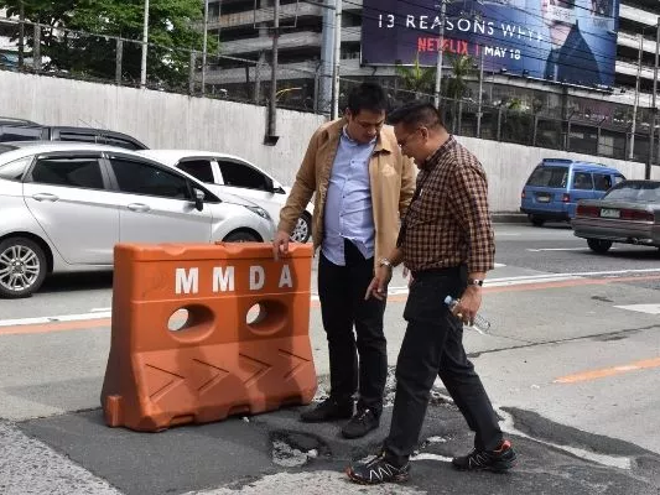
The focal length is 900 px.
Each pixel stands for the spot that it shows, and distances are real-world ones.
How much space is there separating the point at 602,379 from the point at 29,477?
443 centimetres

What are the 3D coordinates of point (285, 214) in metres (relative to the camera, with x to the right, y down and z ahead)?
(-0.25, -0.19, 5.12)

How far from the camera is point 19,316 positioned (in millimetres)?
8073

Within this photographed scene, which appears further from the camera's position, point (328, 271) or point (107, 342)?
point (107, 342)

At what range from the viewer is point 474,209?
3.99 metres

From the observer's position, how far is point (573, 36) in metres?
77.2

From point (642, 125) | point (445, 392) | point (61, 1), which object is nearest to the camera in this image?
point (445, 392)

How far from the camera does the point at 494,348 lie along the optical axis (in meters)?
7.87

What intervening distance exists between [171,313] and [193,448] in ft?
2.39

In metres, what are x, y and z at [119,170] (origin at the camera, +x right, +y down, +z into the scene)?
(-2.27, -0.83, 9.65)

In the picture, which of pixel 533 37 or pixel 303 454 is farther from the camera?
pixel 533 37

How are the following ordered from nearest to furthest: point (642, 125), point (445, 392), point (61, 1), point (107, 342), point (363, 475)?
point (363, 475) → point (445, 392) → point (107, 342) → point (61, 1) → point (642, 125)

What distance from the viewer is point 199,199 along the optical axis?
10.1m

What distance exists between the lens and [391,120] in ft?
14.0

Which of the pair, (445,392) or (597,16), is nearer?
(445,392)

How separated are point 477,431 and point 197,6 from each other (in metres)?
47.6

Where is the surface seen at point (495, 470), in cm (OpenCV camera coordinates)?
(83, 112, 449)

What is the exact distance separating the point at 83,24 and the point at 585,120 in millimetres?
23673

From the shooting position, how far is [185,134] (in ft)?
79.5

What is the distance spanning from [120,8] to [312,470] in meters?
43.3

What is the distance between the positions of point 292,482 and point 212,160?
9257 millimetres

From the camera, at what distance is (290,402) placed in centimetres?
539

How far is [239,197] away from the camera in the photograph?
12491mm
